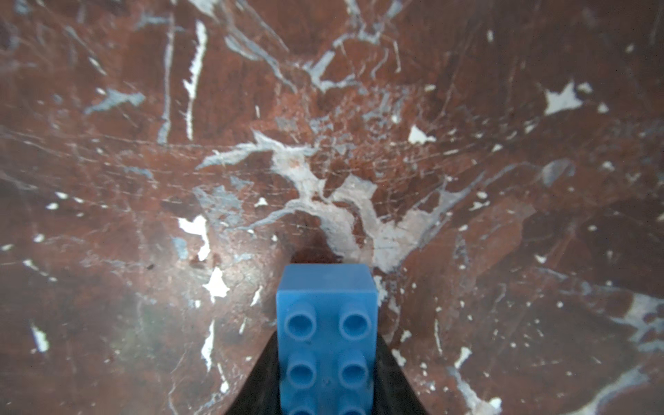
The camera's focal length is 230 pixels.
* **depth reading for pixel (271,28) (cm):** 8
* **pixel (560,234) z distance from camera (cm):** 9
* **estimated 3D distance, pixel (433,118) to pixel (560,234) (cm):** 7
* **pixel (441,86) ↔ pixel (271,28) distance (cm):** 6
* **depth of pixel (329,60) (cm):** 8
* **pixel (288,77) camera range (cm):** 8
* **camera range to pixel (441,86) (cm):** 8
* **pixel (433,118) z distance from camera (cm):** 8
